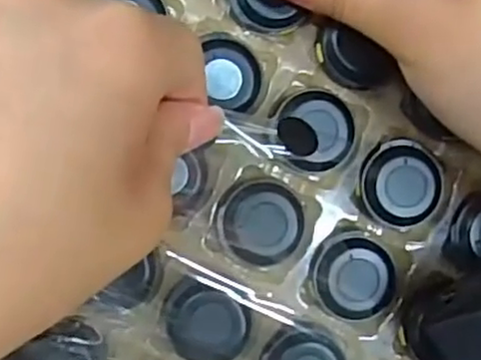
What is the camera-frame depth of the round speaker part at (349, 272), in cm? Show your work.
Opposite edges: (354, 236), (354, 320)
Physical span parallel to the image plane: about 2.8 cm
Span in the image = 320 - 236 = 84 px
Focal length: about 670 px
Distance from the camera = focal length * physical span / span in the image = 670 * 2.8 / 84 = 22.3 cm
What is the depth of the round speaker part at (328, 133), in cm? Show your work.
Opposite edges: (317, 90), (317, 172)
Physical span parallel to the image plane: about 2.8 cm
Span in the image = 172 - 90 = 82 px
Distance from the camera = focal length * physical span / span in the image = 670 * 2.8 / 82 = 22.9 cm
